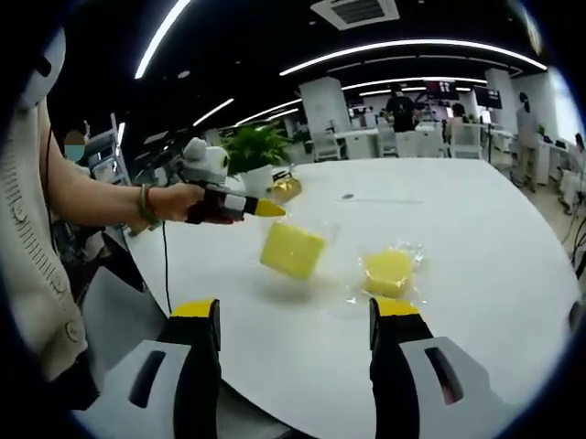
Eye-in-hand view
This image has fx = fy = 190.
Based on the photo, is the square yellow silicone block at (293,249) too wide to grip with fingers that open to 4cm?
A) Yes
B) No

A

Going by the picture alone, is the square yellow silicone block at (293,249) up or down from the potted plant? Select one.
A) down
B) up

A

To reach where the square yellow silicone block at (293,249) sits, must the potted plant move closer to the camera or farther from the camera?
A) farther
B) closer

B

